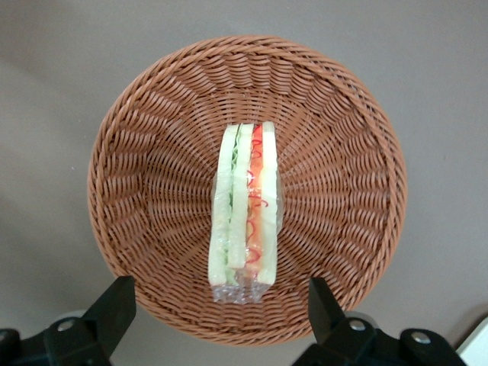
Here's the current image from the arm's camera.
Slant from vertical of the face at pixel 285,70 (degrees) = 28
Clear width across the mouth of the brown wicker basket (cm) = 27.2
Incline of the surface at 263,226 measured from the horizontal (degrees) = 41
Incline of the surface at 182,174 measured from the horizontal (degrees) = 3
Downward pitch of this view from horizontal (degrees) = 80
